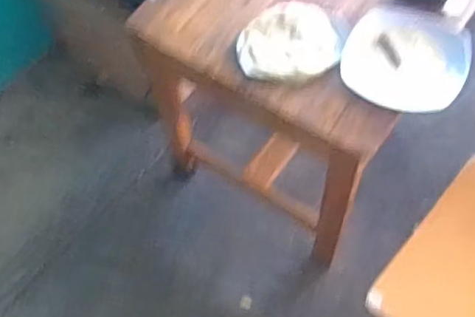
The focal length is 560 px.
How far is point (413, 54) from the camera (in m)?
1.087
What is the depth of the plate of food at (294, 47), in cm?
113.3
